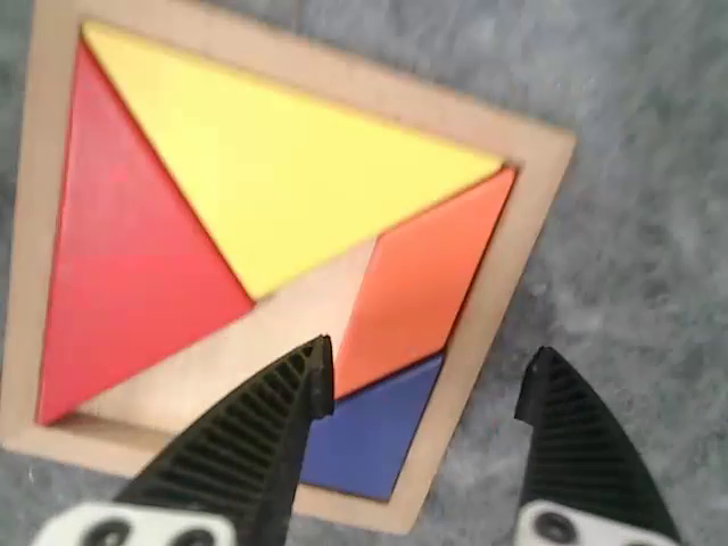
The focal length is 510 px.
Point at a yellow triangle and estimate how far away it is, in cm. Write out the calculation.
Location: (284, 192)
Edges: (233, 270), (294, 90)
Apparent size = sqrt((294 - 233)^2 + (270 - 90)^2) = 190 px
True size ≈ 4.6 cm
Distance from the camera = focal length * true size / apparent size = 510 * 4.6 / 190 = 12.3 cm
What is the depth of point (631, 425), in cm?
15.9
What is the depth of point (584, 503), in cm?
8.2
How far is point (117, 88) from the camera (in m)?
0.115
